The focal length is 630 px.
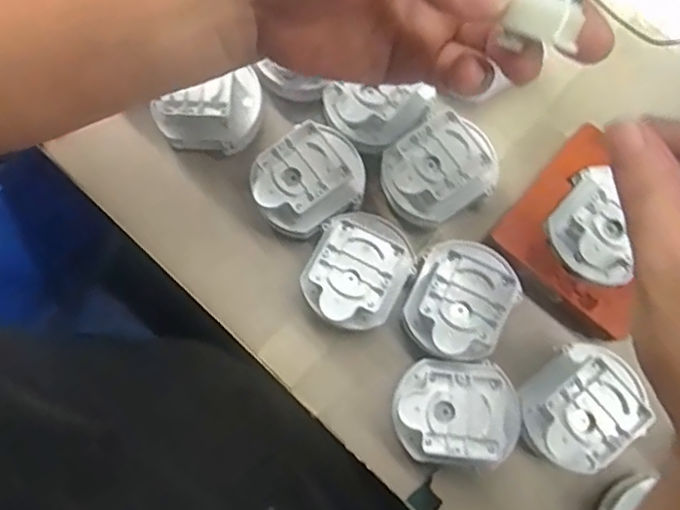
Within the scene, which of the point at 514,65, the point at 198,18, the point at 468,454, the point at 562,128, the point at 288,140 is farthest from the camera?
the point at 562,128

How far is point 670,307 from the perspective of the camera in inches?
8.26

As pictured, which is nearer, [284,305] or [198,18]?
[198,18]

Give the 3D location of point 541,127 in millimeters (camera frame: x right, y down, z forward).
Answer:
(134, -85, 425)

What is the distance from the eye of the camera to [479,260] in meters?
0.366

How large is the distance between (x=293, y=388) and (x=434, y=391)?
3.70 inches

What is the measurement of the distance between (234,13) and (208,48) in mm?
23

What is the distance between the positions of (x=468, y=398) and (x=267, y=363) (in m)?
0.127

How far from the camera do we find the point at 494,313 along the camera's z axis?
0.353 metres

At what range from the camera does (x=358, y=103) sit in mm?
380

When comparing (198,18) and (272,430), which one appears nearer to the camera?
(198,18)

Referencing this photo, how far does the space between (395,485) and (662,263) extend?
22.6cm

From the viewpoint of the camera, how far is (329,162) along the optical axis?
371 millimetres

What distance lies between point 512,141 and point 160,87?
0.238 m

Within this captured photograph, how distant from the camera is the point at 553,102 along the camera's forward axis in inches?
16.65

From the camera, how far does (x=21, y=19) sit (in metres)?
0.268

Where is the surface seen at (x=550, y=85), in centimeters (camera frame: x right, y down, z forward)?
(13.9, -11.2, 42.2)

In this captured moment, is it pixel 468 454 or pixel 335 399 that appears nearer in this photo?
pixel 468 454

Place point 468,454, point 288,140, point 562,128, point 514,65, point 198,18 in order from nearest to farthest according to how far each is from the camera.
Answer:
1. point 514,65
2. point 198,18
3. point 468,454
4. point 288,140
5. point 562,128

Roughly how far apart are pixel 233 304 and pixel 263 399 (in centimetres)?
6.6

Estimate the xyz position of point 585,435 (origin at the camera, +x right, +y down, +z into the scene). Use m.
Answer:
(0.130, 0.096, 0.340)

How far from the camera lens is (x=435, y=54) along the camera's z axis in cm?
27.5

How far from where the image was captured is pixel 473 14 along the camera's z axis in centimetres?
22.4
